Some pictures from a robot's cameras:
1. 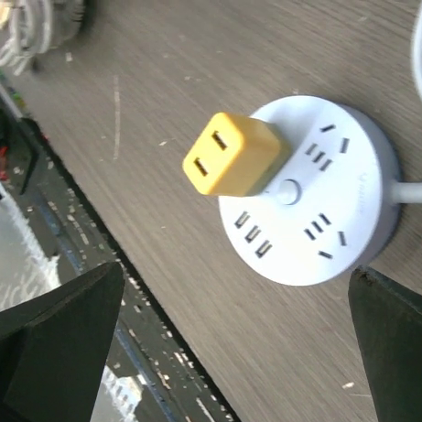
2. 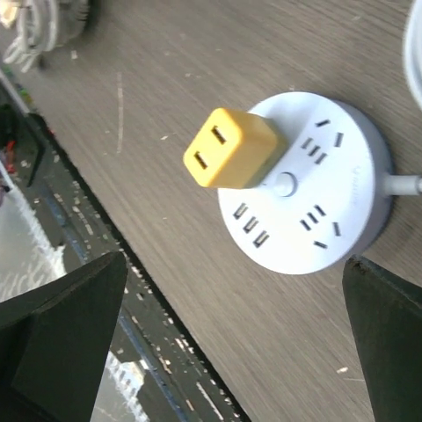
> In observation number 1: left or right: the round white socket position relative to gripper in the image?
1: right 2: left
1
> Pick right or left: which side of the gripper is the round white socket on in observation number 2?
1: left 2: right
2
